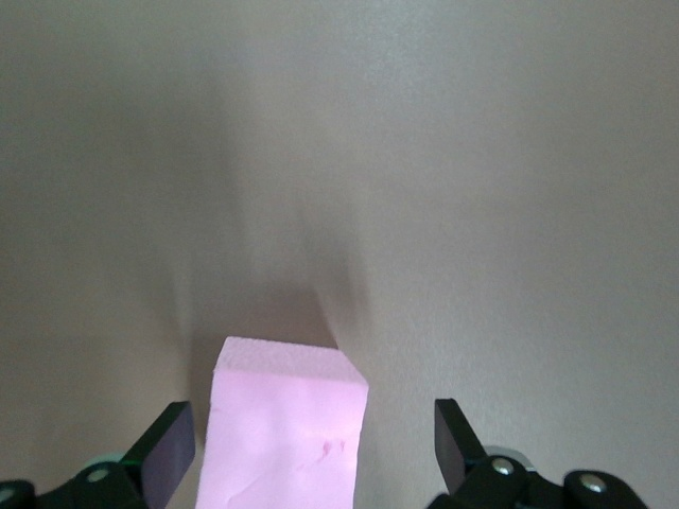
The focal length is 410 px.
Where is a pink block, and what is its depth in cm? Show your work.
Pixel: (289, 402)
Opposite edges: (208, 421), (358, 441)
Apparent span = sqrt((358 - 208)^2 + (441 - 421)^2) = 151 px
Actual span: about 5.8 cm
Distance from the camera = focal length * actual span / apparent span = 410 * 5.8 / 151 = 15.7 cm
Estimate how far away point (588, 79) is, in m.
0.23
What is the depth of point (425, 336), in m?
0.22
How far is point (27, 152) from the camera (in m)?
0.21
